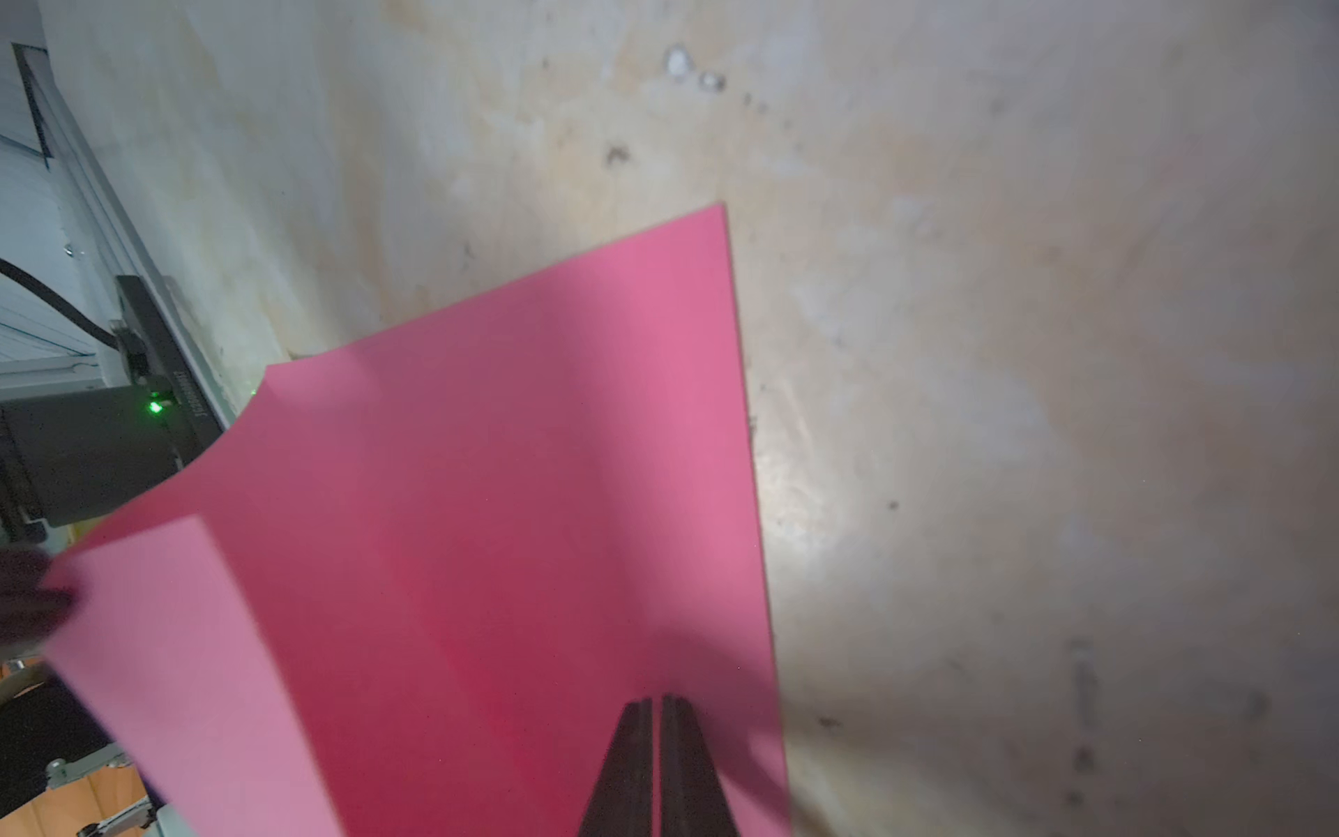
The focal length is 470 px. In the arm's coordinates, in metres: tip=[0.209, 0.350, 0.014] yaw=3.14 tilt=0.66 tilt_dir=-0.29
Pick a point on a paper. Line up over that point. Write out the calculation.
Paper: at (532, 597)
Where the gripper would land: (662, 709)
Error right in the image ≈ -0.035 m
Error up in the image ≈ 0.012 m
Image right, in the arm's axes = (cos(yaw), sin(yaw)) = (cos(3.14), sin(3.14)) = (-1.000, 0.002)
Image up, in the arm's axes = (-sin(yaw), cos(yaw)) = (-0.002, -1.000)
Move = error right × image right + error up × image up = -0.035 × (-1.000, 0.002) + 0.012 × (-0.002, -1.000) = (0.035, -0.012) m
Target = tip + move = (0.209, 0.350) + (0.035, -0.012) = (0.244, 0.338) m
Distance to move = √(0.035² + (-0.012)²) = 0.037 m
Already lined up (within 0.02 m)? 0.037 ≥ 0.02, so no
